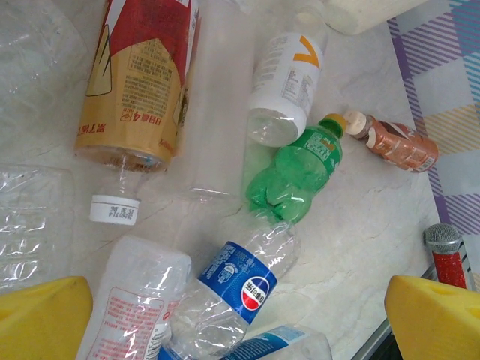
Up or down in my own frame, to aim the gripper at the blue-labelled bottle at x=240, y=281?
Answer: Down
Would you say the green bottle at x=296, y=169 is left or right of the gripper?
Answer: Right
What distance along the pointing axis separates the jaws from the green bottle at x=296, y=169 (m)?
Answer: 0.191 meters
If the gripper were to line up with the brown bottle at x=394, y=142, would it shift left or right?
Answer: Right
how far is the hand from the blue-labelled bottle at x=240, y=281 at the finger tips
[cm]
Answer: 14.0 centimeters
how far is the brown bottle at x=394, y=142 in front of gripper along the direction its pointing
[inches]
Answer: 12.7 inches
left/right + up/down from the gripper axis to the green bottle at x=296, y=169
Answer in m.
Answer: Right by 0.058 meters, down by 0.042 meters
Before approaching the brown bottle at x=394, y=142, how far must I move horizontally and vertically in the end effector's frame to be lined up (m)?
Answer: Right by 0.222 meters, down by 0.060 meters
